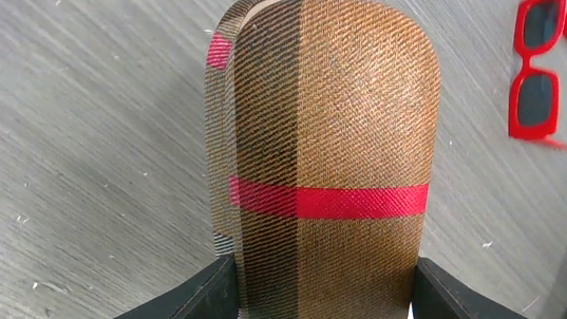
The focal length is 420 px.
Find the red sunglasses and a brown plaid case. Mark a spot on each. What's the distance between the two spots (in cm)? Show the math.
Red sunglasses: pixel (539, 73), depth: about 38.2 cm
Brown plaid case: pixel (326, 147), depth: about 11.2 cm
Difference in the image plane: about 22.5 cm
Depth difference = 38.2 - 11.2 = 27.0 cm
Distance = sqrt(difference in the image plane^2 + depth difference^2) = sqrt(22.5^2 + 27.0^2) = 35.1 cm
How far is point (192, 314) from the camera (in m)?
0.096
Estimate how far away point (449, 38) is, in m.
0.361
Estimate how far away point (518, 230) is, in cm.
41.0
